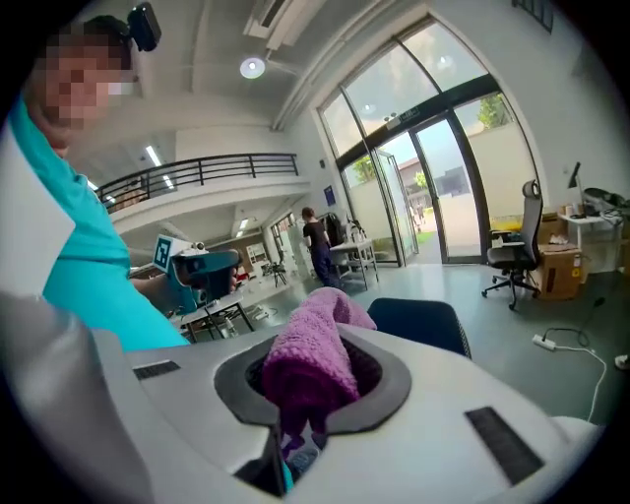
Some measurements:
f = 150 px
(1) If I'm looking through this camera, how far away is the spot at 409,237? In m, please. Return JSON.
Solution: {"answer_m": 3.01}
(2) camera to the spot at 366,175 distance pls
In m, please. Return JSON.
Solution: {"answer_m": 2.99}
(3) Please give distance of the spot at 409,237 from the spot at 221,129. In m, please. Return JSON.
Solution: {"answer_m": 5.54}
